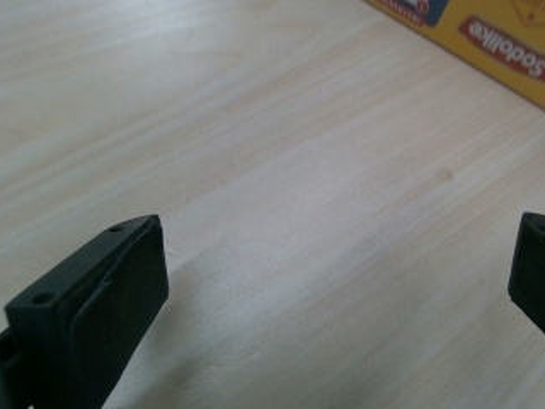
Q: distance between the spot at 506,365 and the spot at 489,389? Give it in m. 0.009 metres
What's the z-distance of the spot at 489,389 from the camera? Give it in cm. 10.0 centimetres
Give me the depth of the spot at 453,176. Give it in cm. 13.2 centimetres
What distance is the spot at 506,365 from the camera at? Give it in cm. 10.3 centimetres
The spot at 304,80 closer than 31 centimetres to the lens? yep
